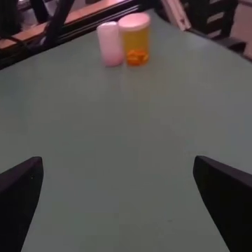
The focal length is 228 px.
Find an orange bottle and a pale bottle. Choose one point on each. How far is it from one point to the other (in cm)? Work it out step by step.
Orange bottle: at (135, 40), depth ≈ 33.0 cm
Pale bottle: at (109, 44), depth ≈ 34.9 cm
Offset in the image plane ≈ 3.7 cm
Depth offset = 34.9 - 33.0 = 1.9 cm
Distance = sqrt(offset in the image plane^2 + depth offset^2) = sqrt(3.7^2 + 1.9^2) = 4.2 cm
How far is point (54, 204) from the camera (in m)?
0.229
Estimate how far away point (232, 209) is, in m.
0.081
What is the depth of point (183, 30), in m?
0.401
